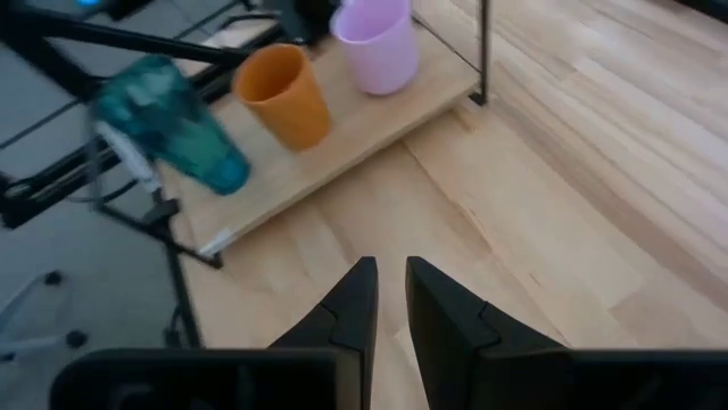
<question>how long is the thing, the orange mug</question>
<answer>123 millimeters</answer>
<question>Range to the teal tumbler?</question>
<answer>342 millimeters</answer>
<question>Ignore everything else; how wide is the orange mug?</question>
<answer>78 millimeters</answer>
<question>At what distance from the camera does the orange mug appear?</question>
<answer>440 millimeters</answer>
